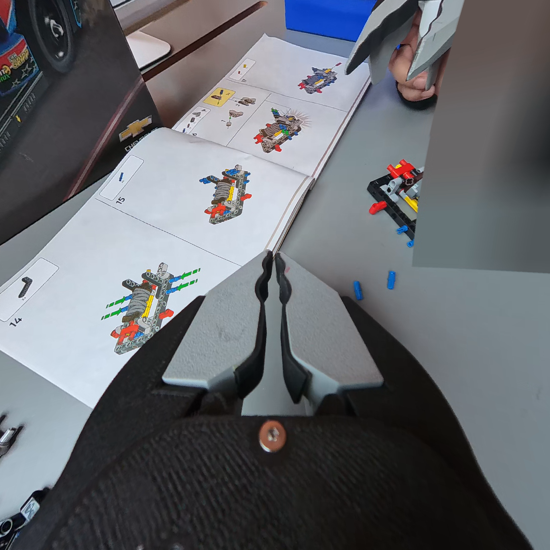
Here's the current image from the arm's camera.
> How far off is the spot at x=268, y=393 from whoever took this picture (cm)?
16.6 cm
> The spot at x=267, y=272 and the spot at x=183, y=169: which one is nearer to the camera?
the spot at x=267, y=272
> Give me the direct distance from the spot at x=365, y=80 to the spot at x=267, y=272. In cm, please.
36.8 cm
